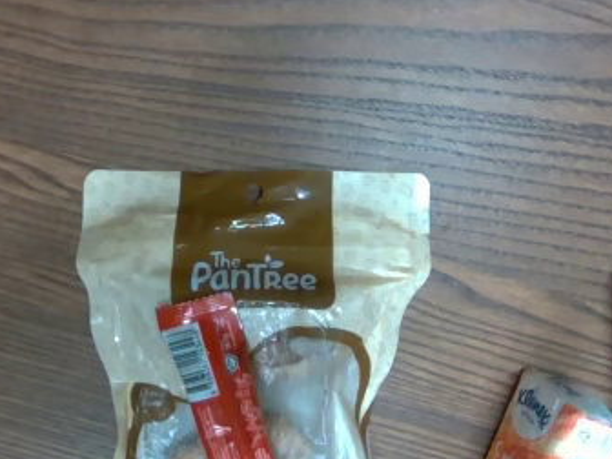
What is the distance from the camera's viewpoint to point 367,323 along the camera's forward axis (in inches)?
10.26

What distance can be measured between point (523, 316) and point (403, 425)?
0.258ft

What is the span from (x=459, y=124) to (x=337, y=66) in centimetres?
6.1

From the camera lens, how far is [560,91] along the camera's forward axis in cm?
27.5

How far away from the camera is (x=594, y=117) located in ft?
0.91

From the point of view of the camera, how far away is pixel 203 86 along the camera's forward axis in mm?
268

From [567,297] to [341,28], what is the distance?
16.4 centimetres

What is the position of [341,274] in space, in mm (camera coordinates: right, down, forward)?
(15, 20, 257)

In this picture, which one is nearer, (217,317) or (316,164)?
(217,317)

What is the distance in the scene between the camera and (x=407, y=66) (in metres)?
0.27

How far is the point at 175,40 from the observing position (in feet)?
0.87

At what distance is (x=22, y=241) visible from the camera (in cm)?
27.0

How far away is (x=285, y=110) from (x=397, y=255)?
0.08 metres

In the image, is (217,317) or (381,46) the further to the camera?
(381,46)

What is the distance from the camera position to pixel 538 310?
0.932 feet

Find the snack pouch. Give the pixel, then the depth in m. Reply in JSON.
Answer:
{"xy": [248, 250], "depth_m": 0.257}

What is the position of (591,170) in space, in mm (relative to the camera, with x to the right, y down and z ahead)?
(131, -27, 279)
